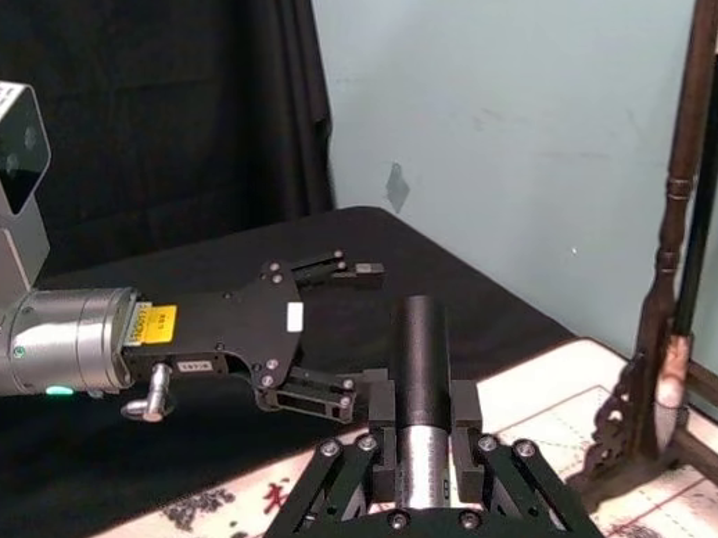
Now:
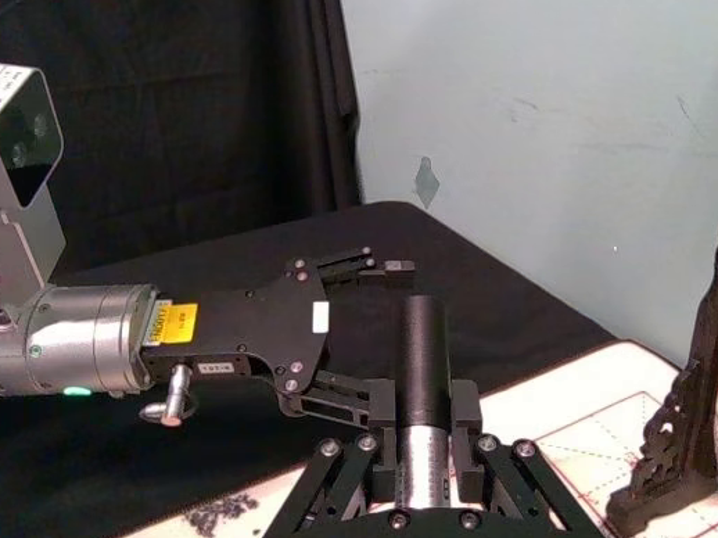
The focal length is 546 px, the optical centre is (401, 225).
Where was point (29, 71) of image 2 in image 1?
[21, 87]
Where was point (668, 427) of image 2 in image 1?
[617, 415]
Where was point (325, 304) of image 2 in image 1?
[299, 305]
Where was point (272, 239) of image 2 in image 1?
[245, 243]
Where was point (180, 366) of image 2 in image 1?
[161, 365]
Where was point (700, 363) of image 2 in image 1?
[644, 356]
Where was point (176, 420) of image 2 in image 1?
[158, 416]
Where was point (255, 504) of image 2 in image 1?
[232, 498]
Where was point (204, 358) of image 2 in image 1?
[183, 357]
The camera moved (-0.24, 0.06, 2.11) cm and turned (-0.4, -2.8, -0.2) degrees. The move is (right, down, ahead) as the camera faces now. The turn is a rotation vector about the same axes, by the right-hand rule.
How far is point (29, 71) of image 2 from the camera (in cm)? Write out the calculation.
Match in image 1: (21, 87)
Lens distortion: small
Corrected for the turn = (21, 87) rotated by (0.4, 2.8, 0.2) degrees = (59, 86)
Parallax in x = 59 - 29 = 30 px
Pixels from centre = 59 - 401 = -342 px
Depth = (focal length * move right - pixels from centre * move ahead) / parallax = (546 * (-0.24) - (-342) * 2.11) / 30 = (-131.04 - (-721.62)) / 30 = 590.58 / 30 = 19.7 cm
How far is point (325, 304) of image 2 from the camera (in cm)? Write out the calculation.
Match in image 1: (299, 305)
Lens distortion: small
Corrected for the turn = (299, 305) rotated by (0.4, 2.8, 0.2) degrees = (326, 300)
Parallax in y = 300 - 304 = -4 px, too small to triangulate
Depth by eye: about 29.3 cm
